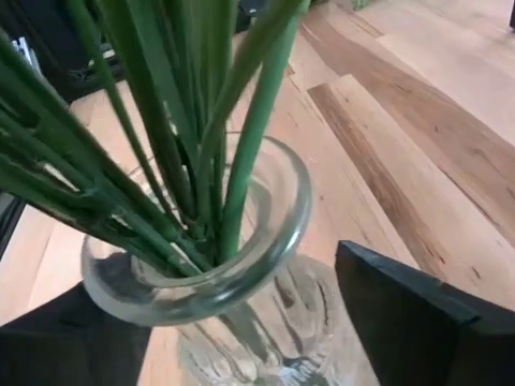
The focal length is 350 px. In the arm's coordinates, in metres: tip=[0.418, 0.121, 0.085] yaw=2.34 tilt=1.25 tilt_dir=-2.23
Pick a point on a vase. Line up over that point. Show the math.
Vase: at (225, 298)
Spot straight below the gripper: (312, 355)
Offset right in the image ≈ -0.002 m
Offset up in the image ≈ -0.027 m (measured parallel to the ground, though from here the point appears above the landing spot)
Image right, in the arm's axes = (cos(yaw), sin(yaw)) = (cos(2.34), sin(2.34)) = (-0.696, 0.718)
Image up, in the arm's axes = (-sin(yaw), cos(yaw)) = (-0.718, -0.696)
Move = offset right * image right + offset up * image up = -0.002 * (-0.696, 0.718) + (-0.027) * (-0.718, -0.696) = (0.021, 0.017) m
New position = tip + move = (0.418, 0.121) + (0.021, 0.017) = (0.439, 0.138) m
Length of the move = sqrt(0.021^2 + 0.017^2) = 0.027 m
Already lined up (within 0.02 m)? 0.027 >= 0.02, so no
